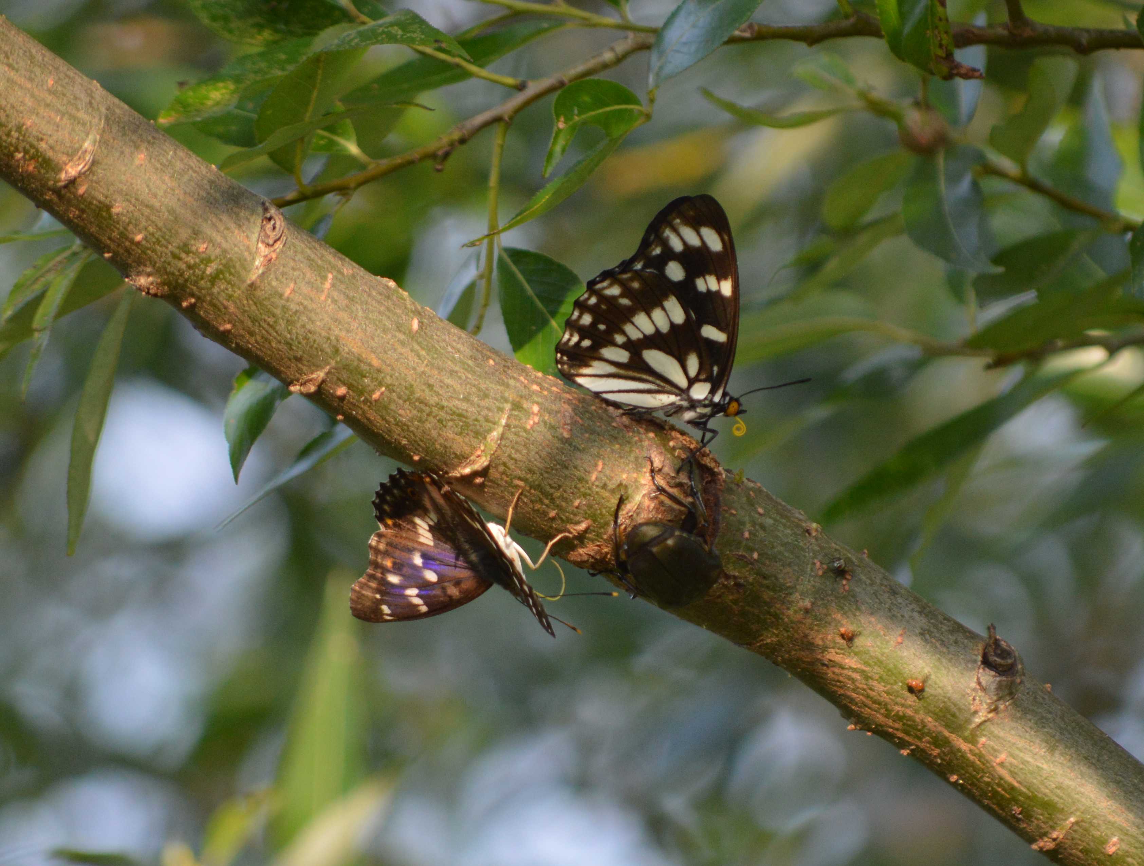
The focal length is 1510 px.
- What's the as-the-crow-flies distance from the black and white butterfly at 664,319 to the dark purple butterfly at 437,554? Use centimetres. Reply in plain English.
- The distance of the black and white butterfly at 664,319 from the dark purple butterfly at 437,554 is about 8.2 centimetres.
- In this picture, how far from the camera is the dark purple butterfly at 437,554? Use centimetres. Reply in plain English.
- The z-distance from the camera to the dark purple butterfly at 437,554 is 29.5 centimetres.
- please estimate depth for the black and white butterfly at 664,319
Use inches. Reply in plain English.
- Measured from the camera, the black and white butterfly at 664,319 is 13.4 inches away.
